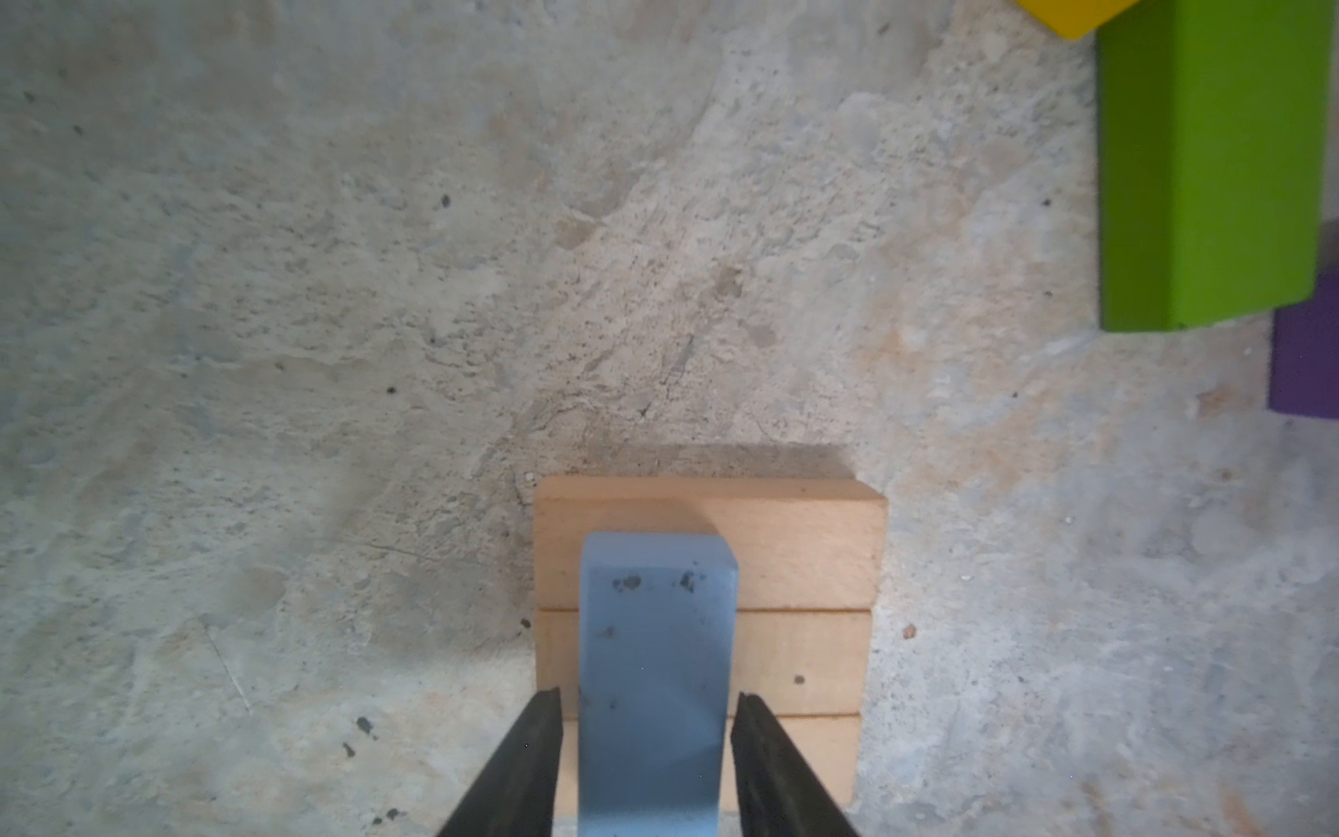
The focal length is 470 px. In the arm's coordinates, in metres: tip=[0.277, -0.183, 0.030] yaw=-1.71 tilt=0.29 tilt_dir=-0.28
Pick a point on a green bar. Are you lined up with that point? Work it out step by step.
Green bar: pixel (1174, 268)
Going straight down, the gripper lands at: (641, 717)
Offset right in the image ≈ 0.105 m
Offset up in the image ≈ 0.082 m
Image right, in the arm's axes = (cos(yaw), sin(yaw)) = (cos(-1.71), sin(-1.71)) = (-0.139, -0.990)
Image up, in the arm's axes = (-sin(yaw), cos(yaw)) = (0.990, -0.139)
Move = offset right * image right + offset up * image up = 0.105 * (-0.139, -0.990) + 0.082 * (0.990, -0.139) = (0.067, -0.115) m
Target = tip + move = (0.277, -0.183) + (0.067, -0.115) = (0.344, -0.298) m
Length of the move = sqrt(0.067^2 + (-0.115)^2) = 0.133 m
Lined up (within 0.02 m)? 0.133 >= 0.02, so no
